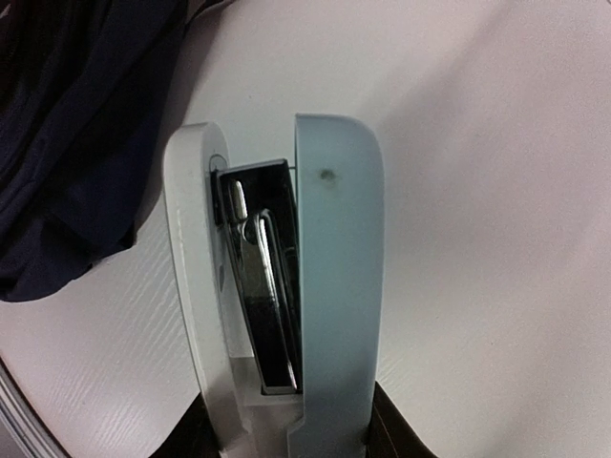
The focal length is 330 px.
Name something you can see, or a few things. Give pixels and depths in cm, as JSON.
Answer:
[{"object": "stapler", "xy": [277, 286], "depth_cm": 7.6}]

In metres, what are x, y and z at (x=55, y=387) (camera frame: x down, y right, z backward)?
(0.166, -0.255, -0.252)

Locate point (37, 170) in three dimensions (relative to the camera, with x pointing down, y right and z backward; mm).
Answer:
(-32, -139, -135)

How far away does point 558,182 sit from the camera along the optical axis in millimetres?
167

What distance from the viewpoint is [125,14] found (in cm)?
13.9

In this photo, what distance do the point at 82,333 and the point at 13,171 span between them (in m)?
0.169

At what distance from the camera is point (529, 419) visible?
0.167m

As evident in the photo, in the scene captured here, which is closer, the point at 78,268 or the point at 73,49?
the point at 73,49

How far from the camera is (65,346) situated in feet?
0.804

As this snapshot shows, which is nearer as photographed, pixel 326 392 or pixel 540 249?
pixel 326 392

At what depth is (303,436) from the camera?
0.064 metres

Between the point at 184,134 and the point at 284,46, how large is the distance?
17.1 cm

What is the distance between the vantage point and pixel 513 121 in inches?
6.79

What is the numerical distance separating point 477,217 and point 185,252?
174mm

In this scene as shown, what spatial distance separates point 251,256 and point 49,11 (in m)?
0.176

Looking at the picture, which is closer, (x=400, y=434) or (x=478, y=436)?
(x=400, y=434)

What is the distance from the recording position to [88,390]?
0.788 feet

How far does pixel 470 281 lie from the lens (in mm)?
179
